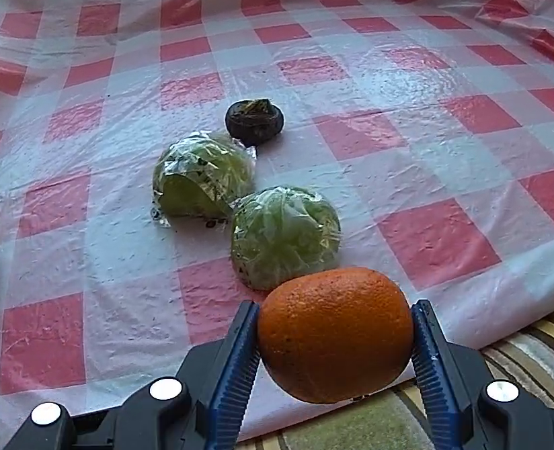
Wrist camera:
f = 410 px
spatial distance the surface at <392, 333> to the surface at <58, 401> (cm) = 16.5
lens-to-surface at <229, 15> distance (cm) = 51.1
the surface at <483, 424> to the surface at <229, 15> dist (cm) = 56.1
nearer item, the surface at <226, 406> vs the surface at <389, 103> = surface at <226, 406>
